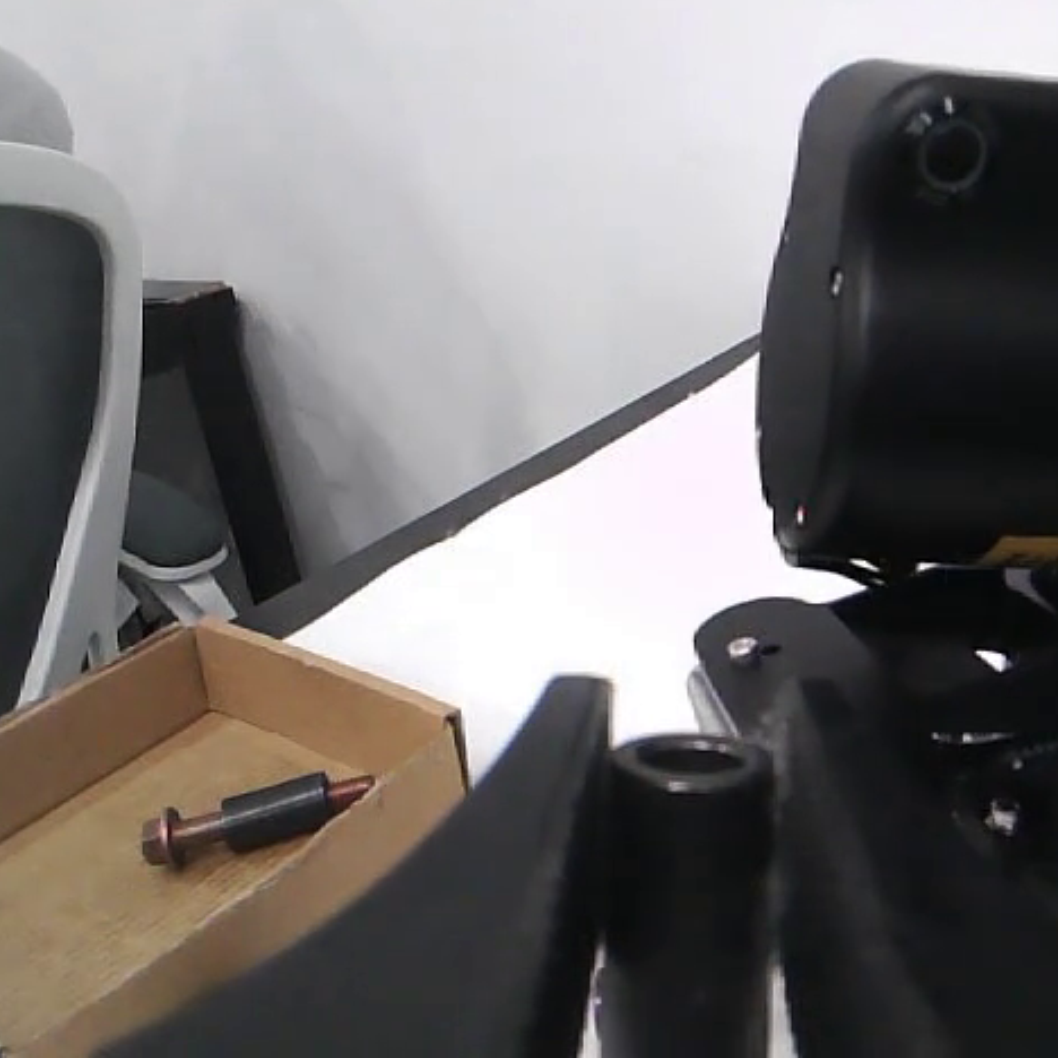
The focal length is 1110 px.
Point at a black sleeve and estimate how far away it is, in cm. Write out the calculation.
Pixel: (681, 878)
Edge pixels: (608, 895), (767, 898)
Span in the image = sqrt((767 - 608)^2 + (898 - 895)^2) = 159 px
True span: about 1.5 cm
Depth = focal length * true span / span in the image = 1110 * 1.5 / 159 = 10.5 cm
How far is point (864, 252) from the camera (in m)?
0.156
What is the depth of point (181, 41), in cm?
113.5
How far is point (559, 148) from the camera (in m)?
0.923
